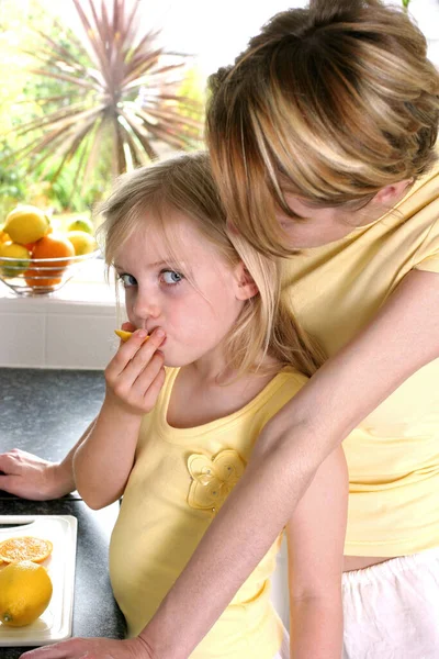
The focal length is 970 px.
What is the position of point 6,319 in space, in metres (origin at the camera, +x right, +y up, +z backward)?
(-0.49, 0.02, -2.24)

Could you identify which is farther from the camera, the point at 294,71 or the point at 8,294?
the point at 8,294

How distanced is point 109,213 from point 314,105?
15.5 inches

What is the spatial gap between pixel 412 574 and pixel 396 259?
1.39 feet

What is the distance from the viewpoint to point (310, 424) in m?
1.06

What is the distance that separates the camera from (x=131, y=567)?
4.00 feet

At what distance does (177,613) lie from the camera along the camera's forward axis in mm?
1018

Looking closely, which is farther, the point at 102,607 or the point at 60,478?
the point at 60,478

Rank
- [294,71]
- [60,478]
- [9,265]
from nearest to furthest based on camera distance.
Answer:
1. [294,71]
2. [60,478]
3. [9,265]

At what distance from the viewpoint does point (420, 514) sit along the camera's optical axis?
1291 mm

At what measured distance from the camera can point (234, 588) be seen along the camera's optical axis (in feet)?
3.41

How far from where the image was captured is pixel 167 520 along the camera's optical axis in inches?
47.7

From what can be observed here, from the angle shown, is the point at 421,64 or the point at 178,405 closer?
the point at 421,64

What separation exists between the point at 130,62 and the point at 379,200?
1.49 meters

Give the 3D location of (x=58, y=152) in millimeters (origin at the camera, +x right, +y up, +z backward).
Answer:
(-408, 450, -2457)

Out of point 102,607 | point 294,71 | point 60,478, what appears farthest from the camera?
point 60,478

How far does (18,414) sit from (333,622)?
36.1 inches

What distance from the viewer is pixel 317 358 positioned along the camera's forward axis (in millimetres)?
1273

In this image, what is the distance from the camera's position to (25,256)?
7.12 feet

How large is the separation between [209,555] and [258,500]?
78mm

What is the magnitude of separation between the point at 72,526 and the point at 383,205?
2.21ft

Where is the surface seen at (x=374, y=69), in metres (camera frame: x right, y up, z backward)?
(0.15, 0.26, -0.96)

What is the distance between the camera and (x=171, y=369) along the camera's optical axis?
1.35 metres
